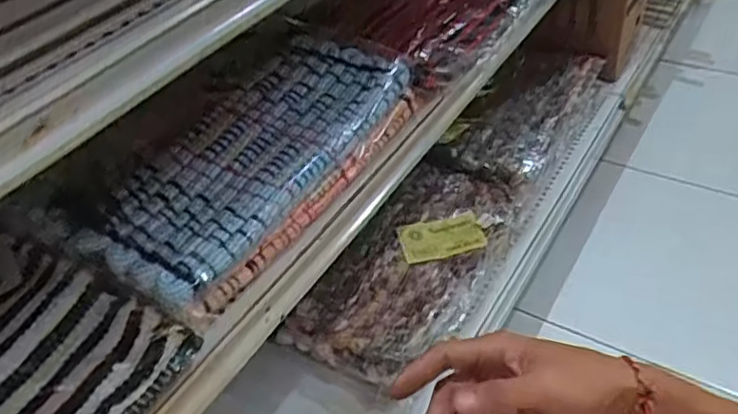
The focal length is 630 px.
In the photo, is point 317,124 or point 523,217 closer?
point 317,124

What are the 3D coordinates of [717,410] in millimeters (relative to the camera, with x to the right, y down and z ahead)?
(219, 128, 396)

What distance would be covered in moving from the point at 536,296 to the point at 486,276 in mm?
626

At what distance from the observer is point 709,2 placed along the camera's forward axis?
145.7 cm

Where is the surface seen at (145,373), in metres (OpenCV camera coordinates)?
(-0.158, 0.118, 0.448)

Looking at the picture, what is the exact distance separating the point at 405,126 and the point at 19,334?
40.0 cm

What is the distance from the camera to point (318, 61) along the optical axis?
0.672 meters

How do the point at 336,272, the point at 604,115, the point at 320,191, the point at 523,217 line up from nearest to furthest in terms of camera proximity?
the point at 320,191, the point at 336,272, the point at 523,217, the point at 604,115

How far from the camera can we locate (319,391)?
2.243 feet

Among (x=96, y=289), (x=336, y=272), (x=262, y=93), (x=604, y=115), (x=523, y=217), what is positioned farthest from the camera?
(x=604, y=115)

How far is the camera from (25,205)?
0.536 m

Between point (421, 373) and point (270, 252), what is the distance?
17.5cm

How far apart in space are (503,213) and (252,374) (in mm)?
363

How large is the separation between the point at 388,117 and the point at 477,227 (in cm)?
21.9

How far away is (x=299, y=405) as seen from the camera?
67.6 cm

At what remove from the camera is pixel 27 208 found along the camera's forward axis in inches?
21.00

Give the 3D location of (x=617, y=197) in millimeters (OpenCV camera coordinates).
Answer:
(488, -18, 1239)

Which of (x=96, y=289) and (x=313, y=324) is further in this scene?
(x=313, y=324)

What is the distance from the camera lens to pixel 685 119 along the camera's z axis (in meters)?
1.337

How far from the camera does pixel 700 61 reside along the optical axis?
1.362 meters

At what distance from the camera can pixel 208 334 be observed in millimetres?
480

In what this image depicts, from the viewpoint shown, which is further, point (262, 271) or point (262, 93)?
point (262, 93)

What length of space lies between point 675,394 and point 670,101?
106.5cm
